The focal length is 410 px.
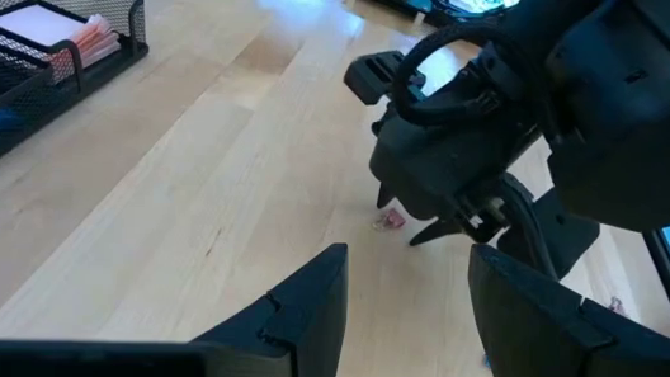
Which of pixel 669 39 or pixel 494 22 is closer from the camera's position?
pixel 669 39

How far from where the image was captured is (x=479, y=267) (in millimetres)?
91

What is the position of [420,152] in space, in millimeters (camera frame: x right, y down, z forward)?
(44, -18, 208)

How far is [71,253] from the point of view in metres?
0.237

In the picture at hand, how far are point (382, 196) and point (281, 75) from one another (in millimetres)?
179

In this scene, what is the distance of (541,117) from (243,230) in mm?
195

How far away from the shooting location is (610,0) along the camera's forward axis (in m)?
0.159

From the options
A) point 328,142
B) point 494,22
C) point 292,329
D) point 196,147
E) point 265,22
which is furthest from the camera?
point 265,22

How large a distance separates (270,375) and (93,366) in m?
0.022

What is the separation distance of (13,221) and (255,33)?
0.302 meters

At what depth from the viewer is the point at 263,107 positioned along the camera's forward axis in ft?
1.228

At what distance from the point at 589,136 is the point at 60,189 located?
28.8 centimetres

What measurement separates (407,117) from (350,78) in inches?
3.08

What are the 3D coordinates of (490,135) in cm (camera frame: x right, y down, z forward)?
(8.1, -2.8, 21.0)

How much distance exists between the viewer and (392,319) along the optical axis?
0.269 meters

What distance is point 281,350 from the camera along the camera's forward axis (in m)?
0.057

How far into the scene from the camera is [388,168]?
0.215 metres

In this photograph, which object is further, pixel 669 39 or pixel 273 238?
pixel 273 238

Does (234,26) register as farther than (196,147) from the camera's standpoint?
Yes

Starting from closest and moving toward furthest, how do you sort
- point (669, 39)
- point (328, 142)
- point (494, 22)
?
point (669, 39)
point (494, 22)
point (328, 142)

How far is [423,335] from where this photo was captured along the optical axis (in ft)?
0.877

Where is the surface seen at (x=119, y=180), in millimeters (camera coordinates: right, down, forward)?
(-141, -5, 278)

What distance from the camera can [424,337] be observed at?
0.876 feet
